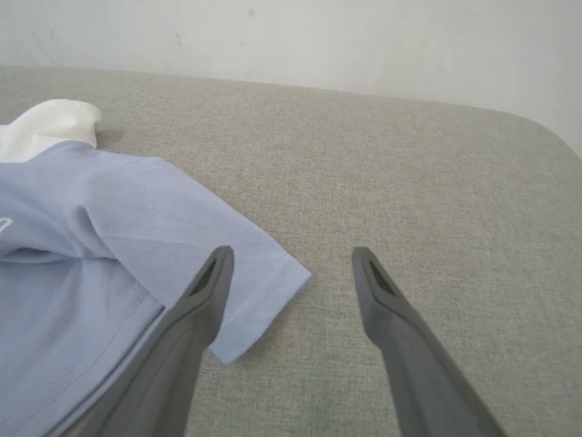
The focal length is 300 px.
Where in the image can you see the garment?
(91,243)

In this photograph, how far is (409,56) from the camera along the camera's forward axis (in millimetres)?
474

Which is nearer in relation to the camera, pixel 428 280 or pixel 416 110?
pixel 428 280

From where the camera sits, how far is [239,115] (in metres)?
0.309

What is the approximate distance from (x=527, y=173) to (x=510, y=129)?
0.098 metres

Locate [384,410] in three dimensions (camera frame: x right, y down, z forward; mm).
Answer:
(47, 97, 149)

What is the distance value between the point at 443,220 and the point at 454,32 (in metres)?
0.376

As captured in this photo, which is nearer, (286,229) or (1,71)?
(286,229)

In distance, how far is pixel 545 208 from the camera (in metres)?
0.255

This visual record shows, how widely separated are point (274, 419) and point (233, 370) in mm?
31

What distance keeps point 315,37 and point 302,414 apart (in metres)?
0.502

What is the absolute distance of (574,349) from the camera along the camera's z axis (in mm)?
174

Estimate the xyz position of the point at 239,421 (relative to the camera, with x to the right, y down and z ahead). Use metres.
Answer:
(-0.025, 0.099, 0.145)

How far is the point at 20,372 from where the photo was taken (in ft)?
0.477

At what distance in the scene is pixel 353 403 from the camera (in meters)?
0.150

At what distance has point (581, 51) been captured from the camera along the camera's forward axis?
43.0 cm

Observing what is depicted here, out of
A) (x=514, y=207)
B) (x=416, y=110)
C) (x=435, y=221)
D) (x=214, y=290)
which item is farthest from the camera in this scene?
(x=416, y=110)

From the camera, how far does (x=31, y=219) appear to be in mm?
163
